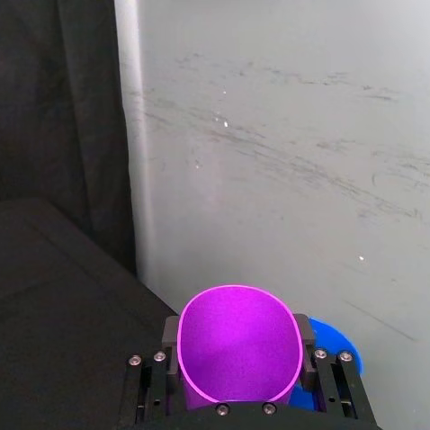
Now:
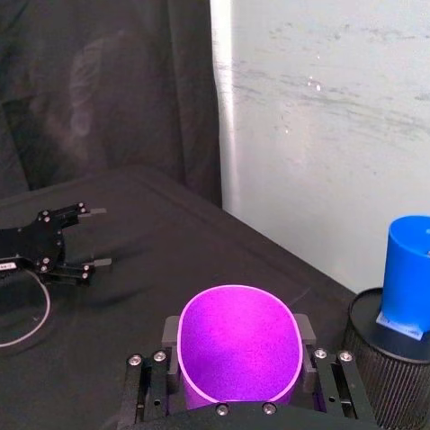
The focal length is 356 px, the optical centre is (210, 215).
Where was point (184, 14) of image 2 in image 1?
[83, 35]
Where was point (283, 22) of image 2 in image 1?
[191, 52]
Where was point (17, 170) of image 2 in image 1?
out of view
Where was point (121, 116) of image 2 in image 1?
[6, 144]
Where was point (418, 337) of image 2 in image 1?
out of view
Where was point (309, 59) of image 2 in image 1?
[216, 94]
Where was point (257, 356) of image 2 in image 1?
moved
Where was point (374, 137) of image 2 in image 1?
[280, 181]
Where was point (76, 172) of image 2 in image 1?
out of view
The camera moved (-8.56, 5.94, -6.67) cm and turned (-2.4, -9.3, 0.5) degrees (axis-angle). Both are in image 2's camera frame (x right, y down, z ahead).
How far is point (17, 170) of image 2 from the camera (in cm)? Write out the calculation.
Match in image 1: out of view, so can't triangulate
Estimated depth ≈ 76.3 cm
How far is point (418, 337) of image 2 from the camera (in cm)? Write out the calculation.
Match in image 1: out of view, so can't triangulate
Estimated depth ≈ 28.5 cm
